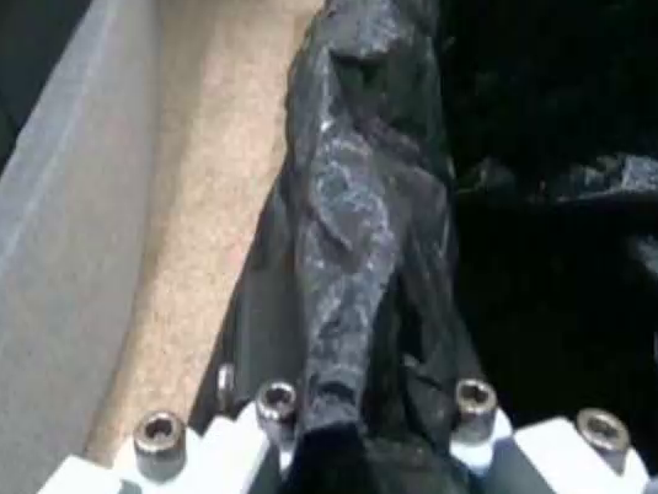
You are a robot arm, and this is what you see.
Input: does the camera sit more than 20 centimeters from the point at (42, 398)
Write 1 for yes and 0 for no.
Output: 1
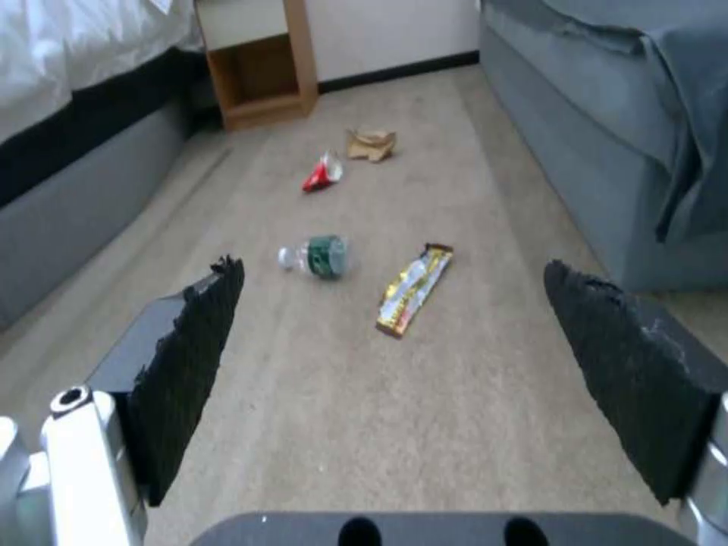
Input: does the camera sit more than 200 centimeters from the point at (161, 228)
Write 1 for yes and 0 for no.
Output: 0
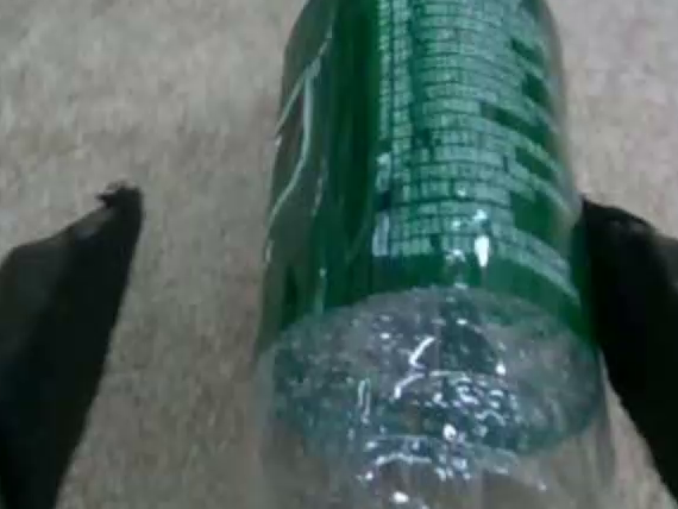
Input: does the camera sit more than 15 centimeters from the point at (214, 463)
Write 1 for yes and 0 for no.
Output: 0
